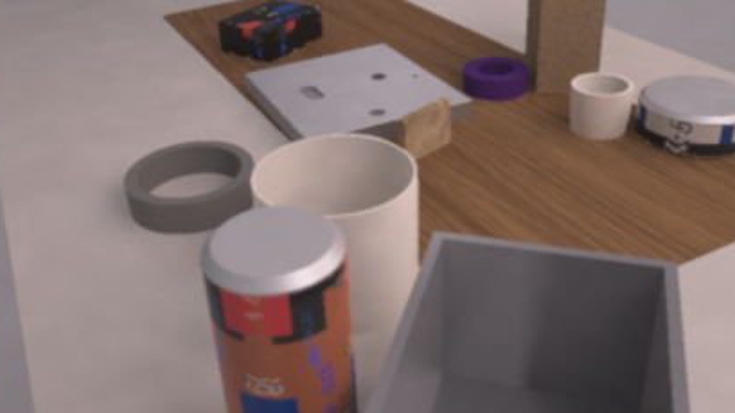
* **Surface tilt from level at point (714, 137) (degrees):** 90
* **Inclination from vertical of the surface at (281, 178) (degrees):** 0
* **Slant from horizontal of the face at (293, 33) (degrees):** 90
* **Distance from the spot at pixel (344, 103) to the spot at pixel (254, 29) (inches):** 7.2
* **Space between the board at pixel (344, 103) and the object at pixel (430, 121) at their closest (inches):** 1.0
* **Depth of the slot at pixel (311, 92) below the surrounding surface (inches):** 0.2
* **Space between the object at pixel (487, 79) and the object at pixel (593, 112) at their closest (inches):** 2.4
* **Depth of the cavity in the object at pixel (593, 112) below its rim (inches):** 1.2
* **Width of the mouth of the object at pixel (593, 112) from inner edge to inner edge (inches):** 1.6
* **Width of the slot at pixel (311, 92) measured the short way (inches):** 0.6
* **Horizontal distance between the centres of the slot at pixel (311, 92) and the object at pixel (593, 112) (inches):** 9.5
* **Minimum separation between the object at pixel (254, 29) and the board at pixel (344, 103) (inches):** 2.0
